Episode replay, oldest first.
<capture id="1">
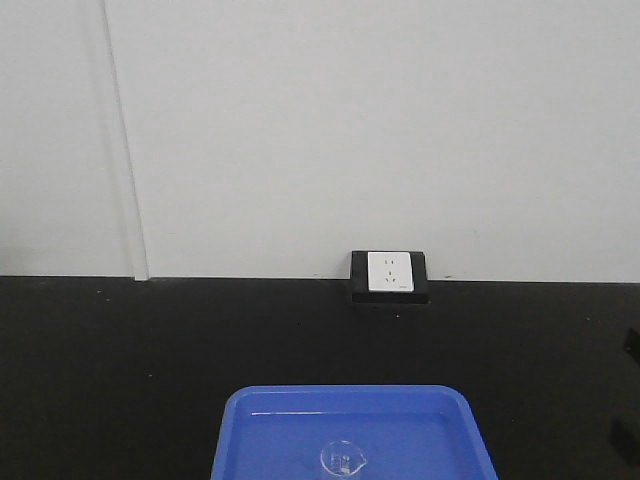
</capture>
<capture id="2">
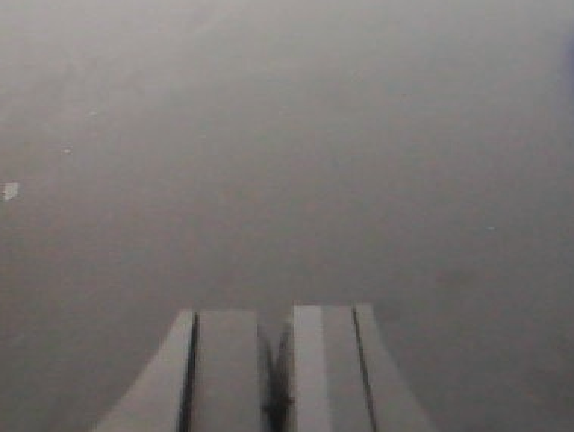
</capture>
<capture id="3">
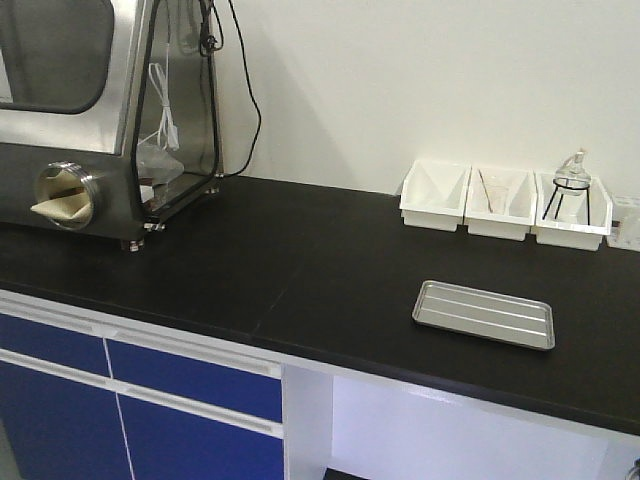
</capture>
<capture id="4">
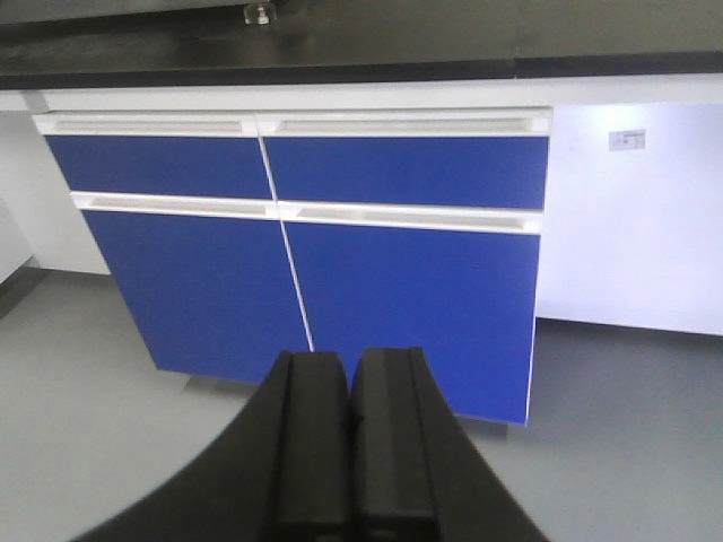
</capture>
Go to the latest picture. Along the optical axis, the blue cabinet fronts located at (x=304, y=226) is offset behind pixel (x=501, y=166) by 15.4 centimetres.
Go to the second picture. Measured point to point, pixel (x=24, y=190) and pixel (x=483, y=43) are 27.2 centimetres apart.
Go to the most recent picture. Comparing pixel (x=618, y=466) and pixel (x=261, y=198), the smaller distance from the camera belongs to pixel (x=261, y=198).
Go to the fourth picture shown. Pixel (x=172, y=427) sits 119.6 centimetres from the camera.
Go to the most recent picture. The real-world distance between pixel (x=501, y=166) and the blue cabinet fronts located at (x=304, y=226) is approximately 31.8 centimetres.
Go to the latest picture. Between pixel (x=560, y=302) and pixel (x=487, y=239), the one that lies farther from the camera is pixel (x=560, y=302).
